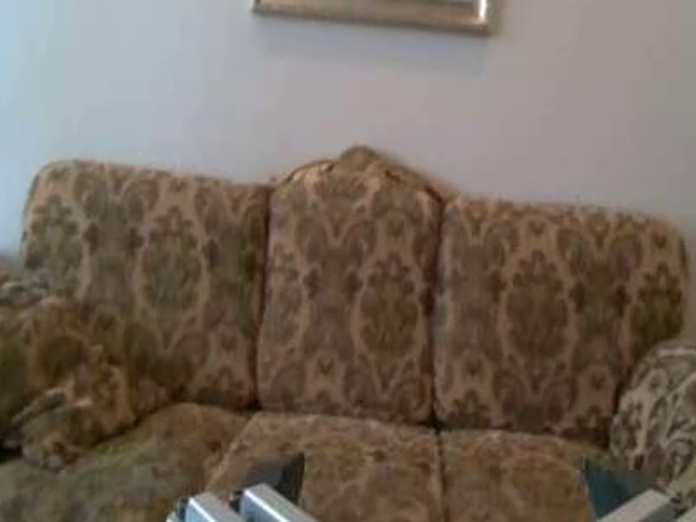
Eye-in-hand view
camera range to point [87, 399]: 149 centimetres
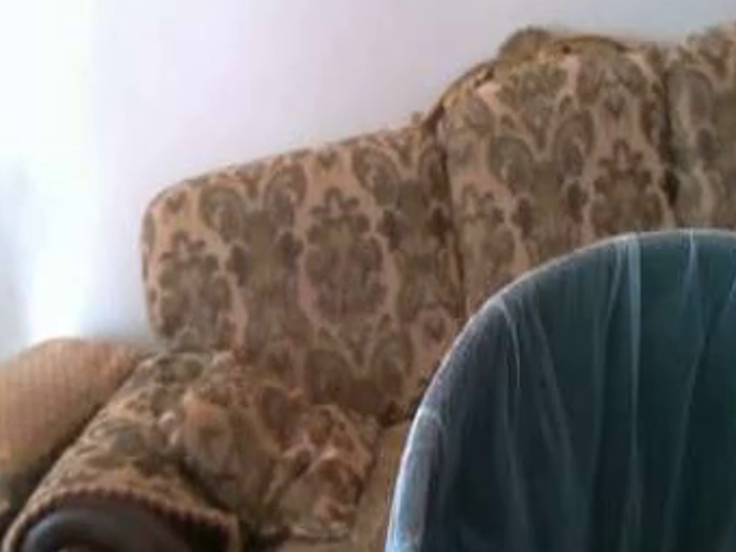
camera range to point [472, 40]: 193 centimetres
